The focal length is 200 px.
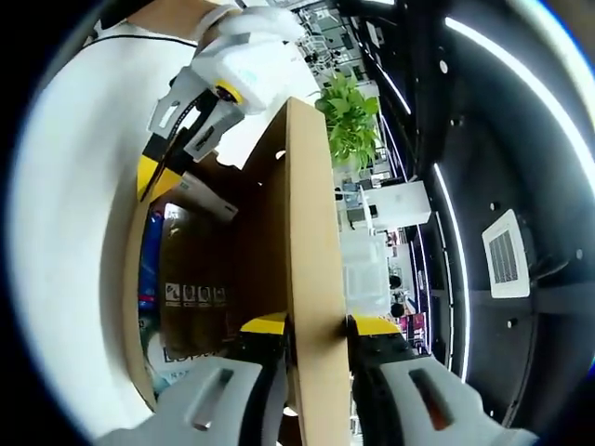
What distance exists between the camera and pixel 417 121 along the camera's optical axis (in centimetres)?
362.1

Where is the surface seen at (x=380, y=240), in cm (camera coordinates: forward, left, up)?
(108.8, -40.8, -8.0)

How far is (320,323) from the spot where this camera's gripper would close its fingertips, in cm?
2.4

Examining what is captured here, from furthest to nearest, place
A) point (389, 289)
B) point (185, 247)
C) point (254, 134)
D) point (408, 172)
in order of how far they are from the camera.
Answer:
point (408, 172), point (389, 289), point (254, 134), point (185, 247)

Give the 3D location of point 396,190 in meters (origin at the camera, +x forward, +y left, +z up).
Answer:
(5.352, -2.544, 1.048)

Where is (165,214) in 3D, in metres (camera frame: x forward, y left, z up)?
(0.167, 0.154, 0.013)

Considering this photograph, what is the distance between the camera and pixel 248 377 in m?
0.049

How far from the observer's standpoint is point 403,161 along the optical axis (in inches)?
206.90

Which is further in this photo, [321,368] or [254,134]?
[254,134]

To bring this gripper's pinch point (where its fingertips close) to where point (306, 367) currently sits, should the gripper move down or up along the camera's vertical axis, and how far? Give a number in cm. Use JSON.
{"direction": "down", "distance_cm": 2.4}

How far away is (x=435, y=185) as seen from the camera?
4237 mm

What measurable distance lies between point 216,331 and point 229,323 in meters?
0.024

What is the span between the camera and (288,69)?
769 mm

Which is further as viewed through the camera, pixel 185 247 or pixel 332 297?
pixel 185 247

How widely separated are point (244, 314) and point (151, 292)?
12.5 centimetres

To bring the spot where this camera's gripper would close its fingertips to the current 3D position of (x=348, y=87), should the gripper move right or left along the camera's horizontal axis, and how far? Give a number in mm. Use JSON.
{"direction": "right", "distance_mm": 114}

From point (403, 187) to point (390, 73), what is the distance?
3.421 m

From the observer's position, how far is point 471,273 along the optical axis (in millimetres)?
2820

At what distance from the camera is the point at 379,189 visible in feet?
18.034

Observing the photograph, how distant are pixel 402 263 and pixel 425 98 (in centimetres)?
467.8

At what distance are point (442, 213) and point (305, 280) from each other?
5.273 metres

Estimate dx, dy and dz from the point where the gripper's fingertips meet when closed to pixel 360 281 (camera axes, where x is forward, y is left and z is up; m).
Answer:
(0.903, -0.264, -0.245)

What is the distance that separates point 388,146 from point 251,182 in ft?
20.682

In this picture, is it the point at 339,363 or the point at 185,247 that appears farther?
the point at 185,247

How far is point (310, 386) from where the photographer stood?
0.086 meters

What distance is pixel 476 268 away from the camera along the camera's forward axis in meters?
2.657

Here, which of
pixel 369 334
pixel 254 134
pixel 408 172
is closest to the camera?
pixel 369 334
